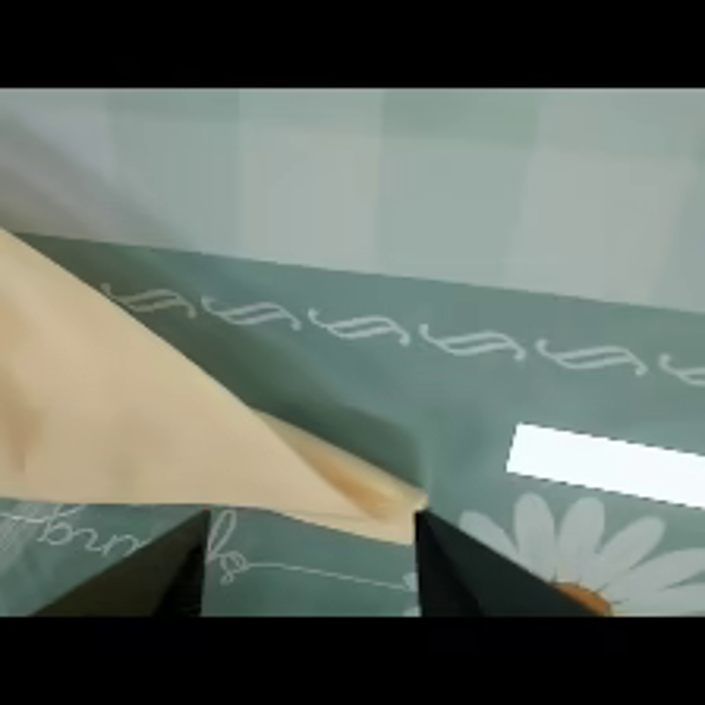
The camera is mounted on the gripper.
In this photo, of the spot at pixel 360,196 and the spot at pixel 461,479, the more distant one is the spot at pixel 461,479.
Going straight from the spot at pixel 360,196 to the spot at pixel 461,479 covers 106 mm.
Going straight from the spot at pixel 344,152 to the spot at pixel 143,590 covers 130 mm.
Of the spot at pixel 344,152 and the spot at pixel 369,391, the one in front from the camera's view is the spot at pixel 344,152.
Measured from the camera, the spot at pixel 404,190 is 204 mm away.
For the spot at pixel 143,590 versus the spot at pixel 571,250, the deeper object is the spot at pixel 571,250.
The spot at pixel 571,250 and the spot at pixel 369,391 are 78 mm apart.
